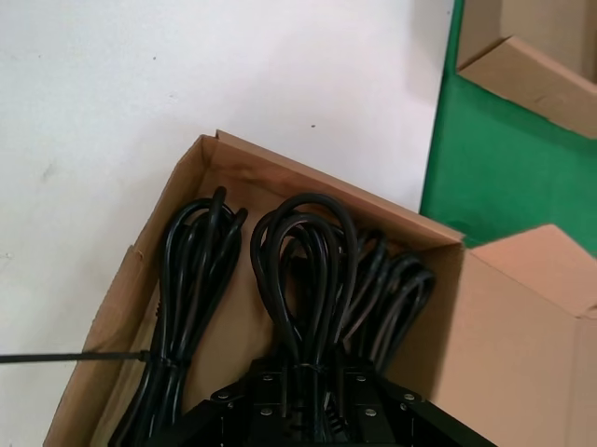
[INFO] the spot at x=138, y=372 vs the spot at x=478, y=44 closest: spot at x=138, y=372
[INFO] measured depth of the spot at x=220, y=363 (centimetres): 22.1
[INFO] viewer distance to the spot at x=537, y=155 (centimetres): 35.5
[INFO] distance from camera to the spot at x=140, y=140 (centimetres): 24.7
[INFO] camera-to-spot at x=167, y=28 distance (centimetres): 26.2
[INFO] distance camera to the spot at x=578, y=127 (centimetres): 36.6
